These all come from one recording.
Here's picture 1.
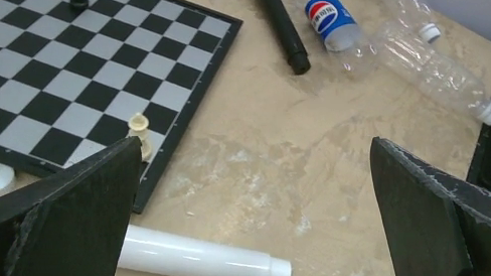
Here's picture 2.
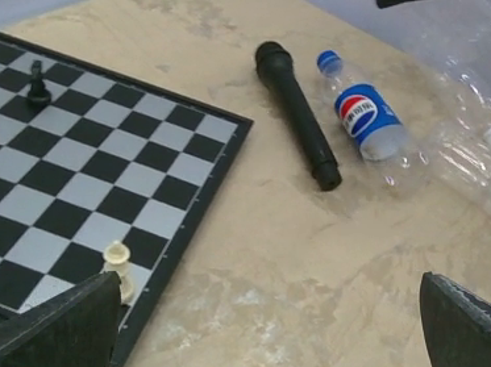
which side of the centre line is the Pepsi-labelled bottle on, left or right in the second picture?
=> right
